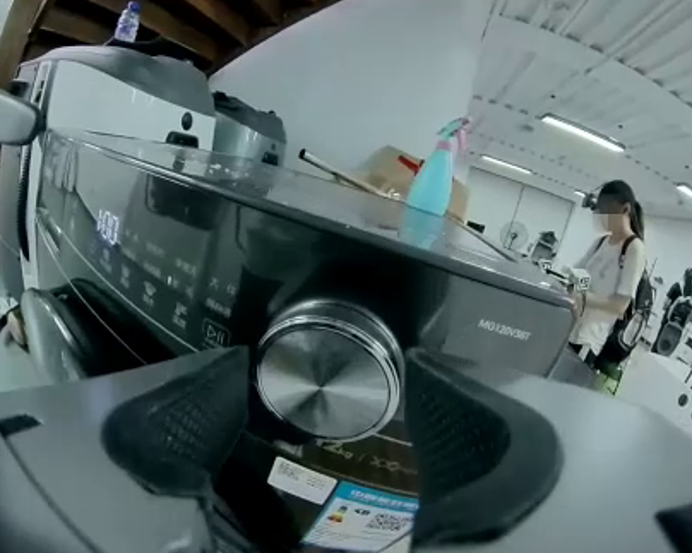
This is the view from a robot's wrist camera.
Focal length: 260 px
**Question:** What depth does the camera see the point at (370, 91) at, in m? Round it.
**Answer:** It's 1.32 m away.

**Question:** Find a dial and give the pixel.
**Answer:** (329, 368)

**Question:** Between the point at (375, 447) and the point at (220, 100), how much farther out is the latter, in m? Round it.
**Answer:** 0.81 m more distance.

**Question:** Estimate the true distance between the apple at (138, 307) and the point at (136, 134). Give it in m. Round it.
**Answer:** I can't find the apple in this picture.

